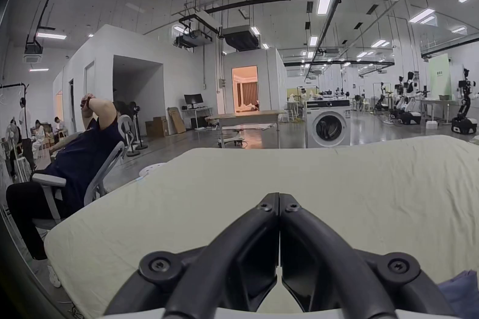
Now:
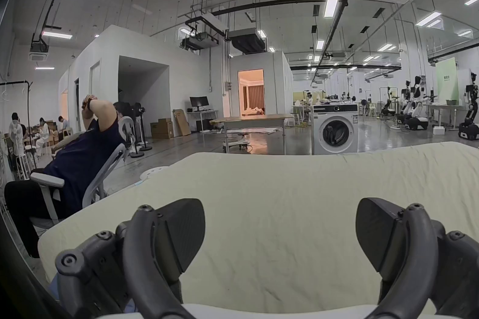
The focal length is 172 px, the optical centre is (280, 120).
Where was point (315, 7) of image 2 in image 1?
[309, 4]
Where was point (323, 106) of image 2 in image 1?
[316, 102]
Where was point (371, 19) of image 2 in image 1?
[364, 16]
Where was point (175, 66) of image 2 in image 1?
[169, 64]
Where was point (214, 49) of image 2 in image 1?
[208, 46]
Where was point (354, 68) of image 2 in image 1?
[348, 64]
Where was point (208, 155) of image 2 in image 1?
[205, 150]
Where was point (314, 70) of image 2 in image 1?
[308, 66]
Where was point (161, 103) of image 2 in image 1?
[155, 102]
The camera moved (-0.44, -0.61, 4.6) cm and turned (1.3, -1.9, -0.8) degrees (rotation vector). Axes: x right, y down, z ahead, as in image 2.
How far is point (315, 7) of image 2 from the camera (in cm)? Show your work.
Same point in image 1: (309, 4)
Lens distortion: too large to triangulate
Estimated depth: about 665.4 cm
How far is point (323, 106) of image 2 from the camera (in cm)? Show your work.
Same point in image 1: (316, 102)
Lens distortion: small
Corrected for the turn = (316, 102) rotated by (-1.3, 1.9, 0.8) degrees = (322, 106)
Parallax in x = 322 - 323 = -1 px, too small to triangulate
Estimated depth: about 208.2 cm
